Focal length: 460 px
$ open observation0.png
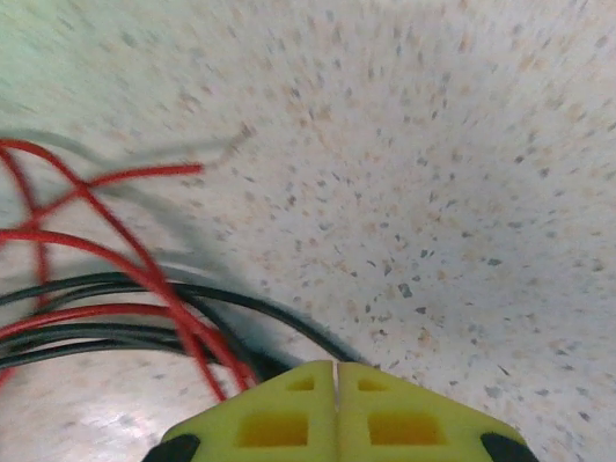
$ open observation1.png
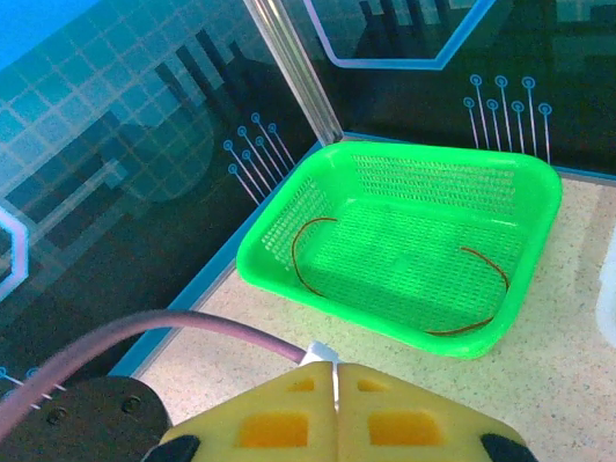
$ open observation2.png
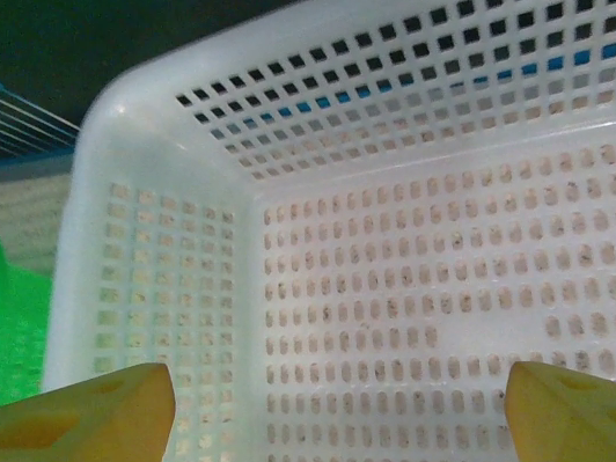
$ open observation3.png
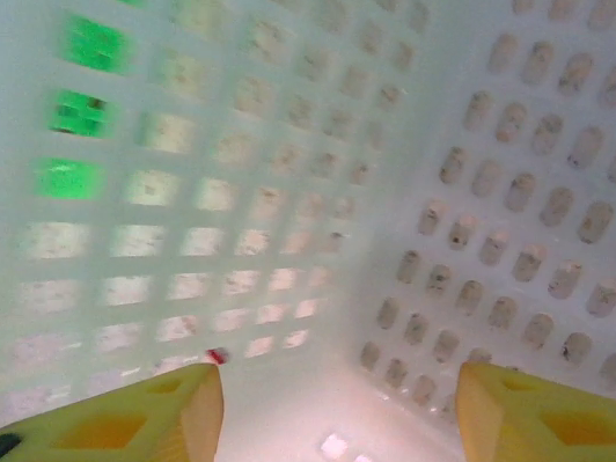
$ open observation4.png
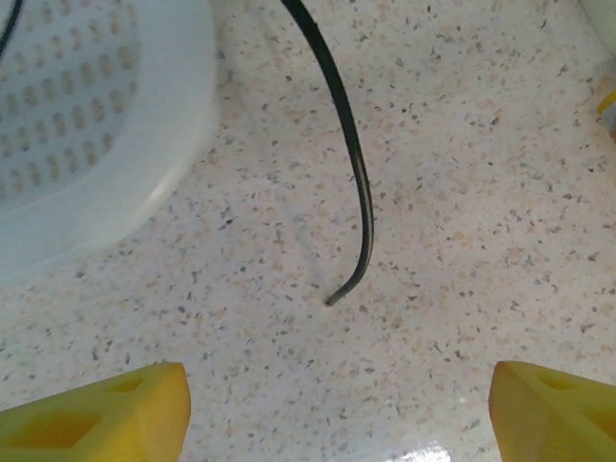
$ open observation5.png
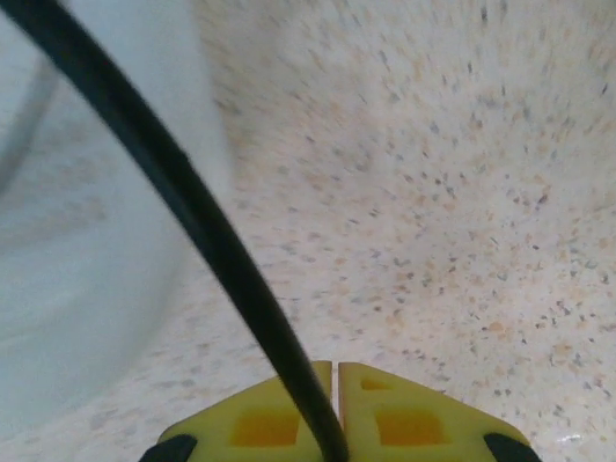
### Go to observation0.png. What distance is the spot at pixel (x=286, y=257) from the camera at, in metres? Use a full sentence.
The spot at pixel (x=286, y=257) is at a depth of 0.143 m.

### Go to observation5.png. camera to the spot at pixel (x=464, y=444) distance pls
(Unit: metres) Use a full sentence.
The scene depth at the spot at pixel (x=464, y=444) is 0.061 m.

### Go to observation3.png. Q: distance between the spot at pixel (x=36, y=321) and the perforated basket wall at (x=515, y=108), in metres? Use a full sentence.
As the crow flies, the spot at pixel (x=36, y=321) to the perforated basket wall at (x=515, y=108) is 0.116 m.

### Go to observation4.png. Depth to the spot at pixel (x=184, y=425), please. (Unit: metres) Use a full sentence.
The range from the camera to the spot at pixel (x=184, y=425) is 0.096 m.

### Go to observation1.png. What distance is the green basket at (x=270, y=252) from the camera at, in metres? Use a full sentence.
The green basket at (x=270, y=252) lies at roughly 0.656 m from the camera.

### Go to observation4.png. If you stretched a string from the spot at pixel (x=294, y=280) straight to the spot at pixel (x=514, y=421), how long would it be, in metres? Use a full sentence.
In the real scene, the spot at pixel (x=294, y=280) and the spot at pixel (x=514, y=421) are separated by 0.113 m, point to point.

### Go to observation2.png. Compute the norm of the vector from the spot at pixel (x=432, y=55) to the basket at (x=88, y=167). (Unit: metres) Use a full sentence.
The distance from the spot at pixel (x=432, y=55) to the basket at (x=88, y=167) is 0.167 m.

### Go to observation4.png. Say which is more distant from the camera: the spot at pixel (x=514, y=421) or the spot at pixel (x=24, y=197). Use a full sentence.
As for the spot at pixel (x=514, y=421) and the spot at pixel (x=24, y=197), the farther away is the spot at pixel (x=24, y=197).

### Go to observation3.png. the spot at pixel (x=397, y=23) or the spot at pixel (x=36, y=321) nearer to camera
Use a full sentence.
Of the spot at pixel (x=397, y=23) and the spot at pixel (x=36, y=321), nearest the camera position is the spot at pixel (x=36, y=321).

